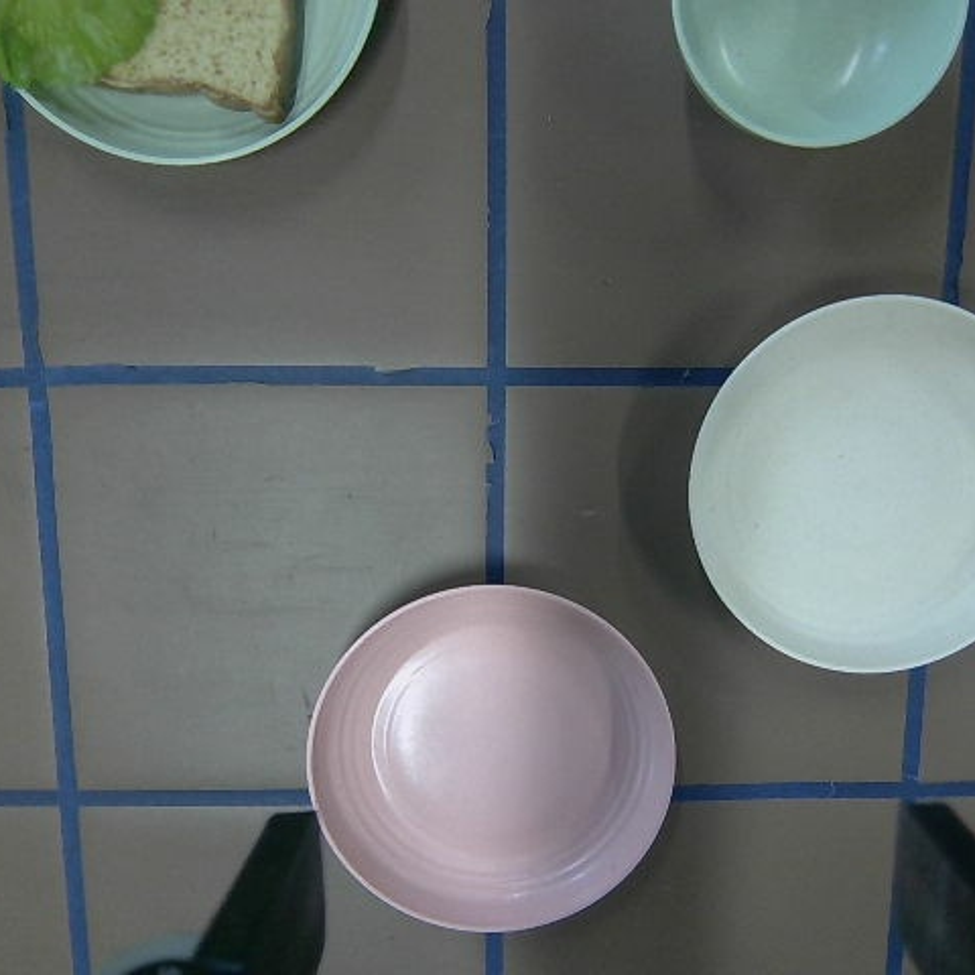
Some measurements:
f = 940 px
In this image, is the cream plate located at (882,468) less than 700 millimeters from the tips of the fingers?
yes
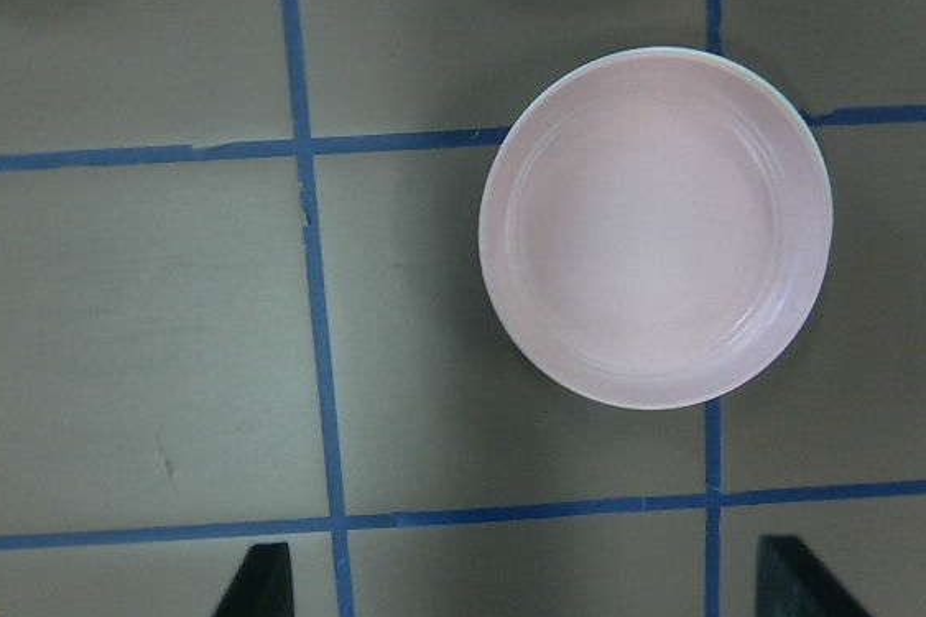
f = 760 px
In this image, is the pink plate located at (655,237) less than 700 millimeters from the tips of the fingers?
yes
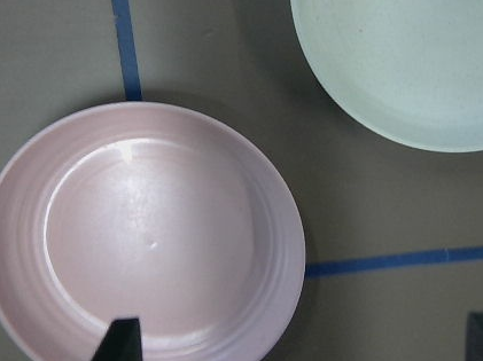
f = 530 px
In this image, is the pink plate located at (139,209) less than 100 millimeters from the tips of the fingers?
no
